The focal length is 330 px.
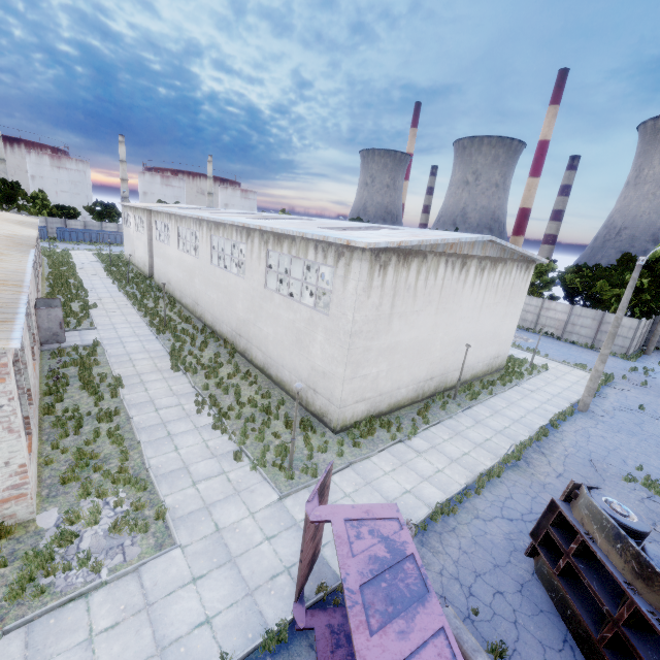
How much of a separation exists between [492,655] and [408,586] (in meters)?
4.22

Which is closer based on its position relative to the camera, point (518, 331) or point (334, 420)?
point (334, 420)

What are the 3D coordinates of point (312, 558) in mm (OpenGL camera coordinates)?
(-423, -5678, -8203)

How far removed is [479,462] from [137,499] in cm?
1251

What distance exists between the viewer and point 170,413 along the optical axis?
14305 millimetres

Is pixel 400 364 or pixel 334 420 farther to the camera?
pixel 400 364

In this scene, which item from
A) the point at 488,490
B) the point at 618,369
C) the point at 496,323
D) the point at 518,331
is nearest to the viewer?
the point at 488,490

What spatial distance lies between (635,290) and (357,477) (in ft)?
122

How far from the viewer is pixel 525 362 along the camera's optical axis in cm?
2638

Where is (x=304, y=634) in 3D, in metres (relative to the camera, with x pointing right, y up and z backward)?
(-0.55, -6.63, -7.18)

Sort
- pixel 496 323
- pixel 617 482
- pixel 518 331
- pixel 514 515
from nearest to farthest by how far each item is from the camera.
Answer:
pixel 514 515 → pixel 617 482 → pixel 496 323 → pixel 518 331

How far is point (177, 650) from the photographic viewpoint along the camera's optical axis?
6.67 meters

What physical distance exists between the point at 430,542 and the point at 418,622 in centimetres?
556

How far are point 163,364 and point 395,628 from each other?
17.4 metres

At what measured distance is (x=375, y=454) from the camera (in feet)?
43.4

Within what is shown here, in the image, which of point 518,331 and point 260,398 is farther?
point 518,331

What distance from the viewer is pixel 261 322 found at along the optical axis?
60.5 ft

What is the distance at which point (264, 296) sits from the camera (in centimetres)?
1789

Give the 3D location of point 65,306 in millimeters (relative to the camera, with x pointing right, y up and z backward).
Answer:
(-20703, 1816, -25828)

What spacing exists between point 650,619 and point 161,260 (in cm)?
3856

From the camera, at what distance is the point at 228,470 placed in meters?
11.5

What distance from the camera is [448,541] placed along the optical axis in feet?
32.3

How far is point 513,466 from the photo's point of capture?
13.6 meters
